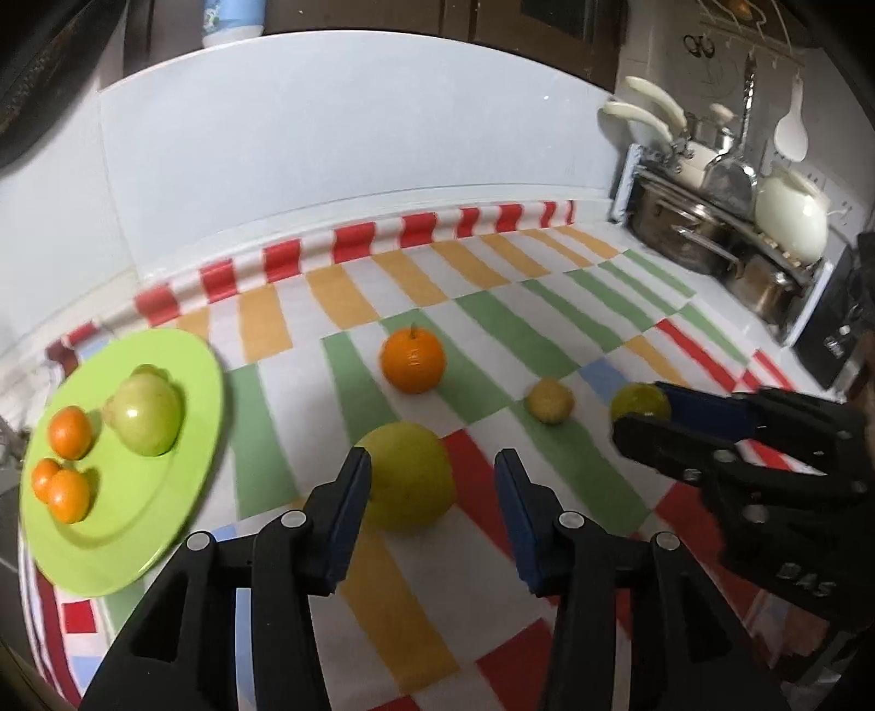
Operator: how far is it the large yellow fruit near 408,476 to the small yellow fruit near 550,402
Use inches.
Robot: Roughly 4.0 inches.
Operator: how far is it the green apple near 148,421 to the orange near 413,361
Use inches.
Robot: Roughly 6.4 inches.
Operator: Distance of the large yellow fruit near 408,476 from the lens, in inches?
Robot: Roughly 4.7 inches.
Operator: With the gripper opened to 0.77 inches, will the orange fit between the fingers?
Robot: Nope.
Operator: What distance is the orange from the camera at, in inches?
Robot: Roughly 7.6 inches.
